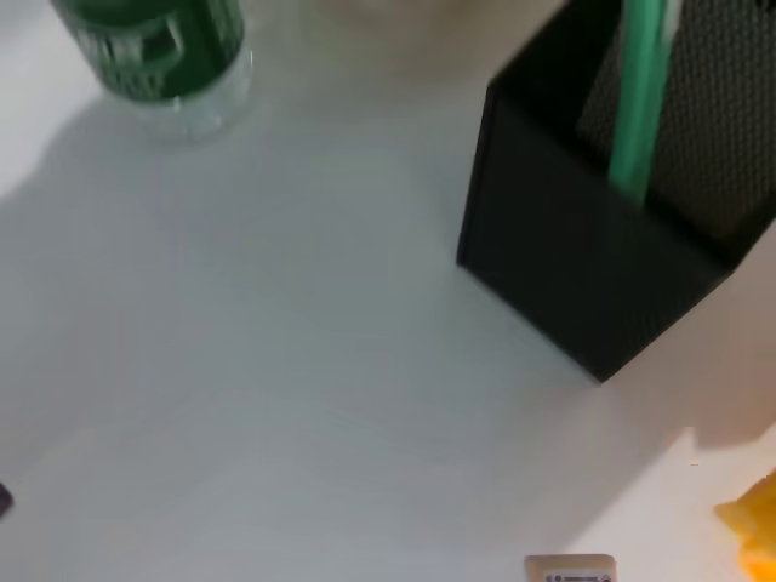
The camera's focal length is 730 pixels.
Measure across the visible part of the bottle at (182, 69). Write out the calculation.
Real size ≈ 6.1 cm
Opposite edges: (92, 69), (252, 69)
Apparent size = 252 − 92 = 160 px
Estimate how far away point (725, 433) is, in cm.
26.1
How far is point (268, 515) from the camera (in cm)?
25.3
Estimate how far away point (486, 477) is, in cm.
25.7
